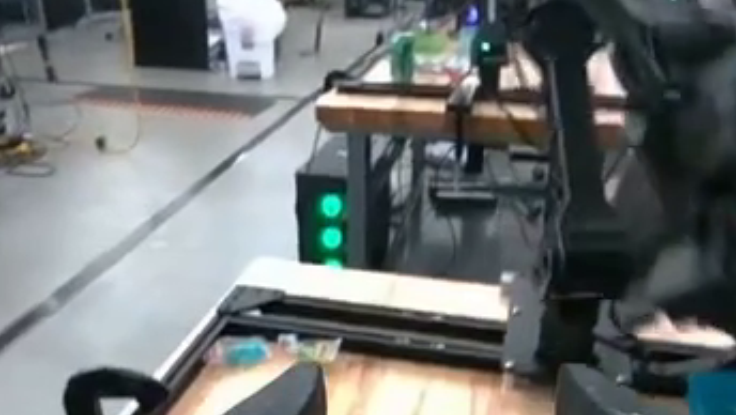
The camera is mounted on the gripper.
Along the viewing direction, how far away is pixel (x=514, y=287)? 32.0 inches.
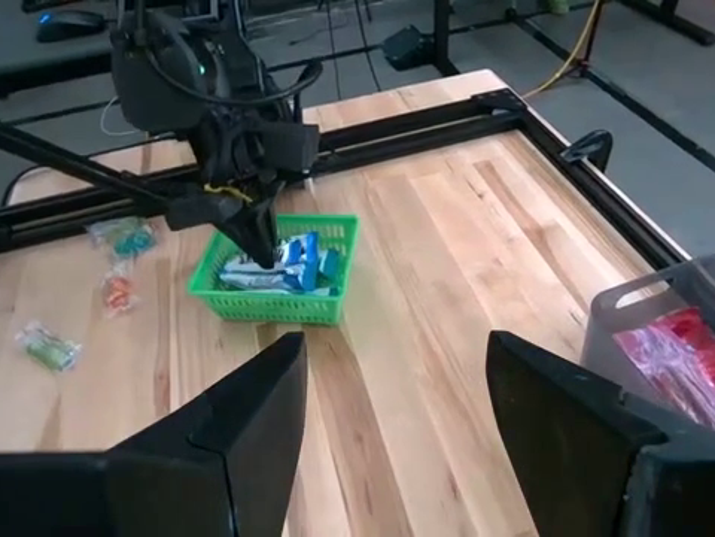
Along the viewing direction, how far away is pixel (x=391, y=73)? 103.6 inches.
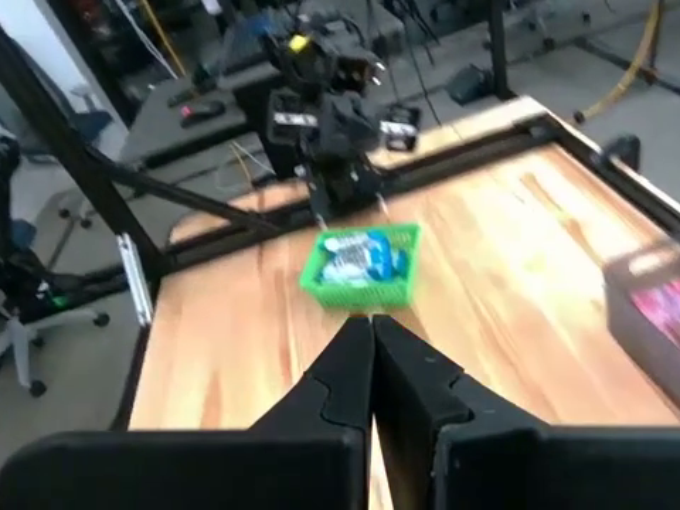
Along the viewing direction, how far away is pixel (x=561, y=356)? 19.2 inches.
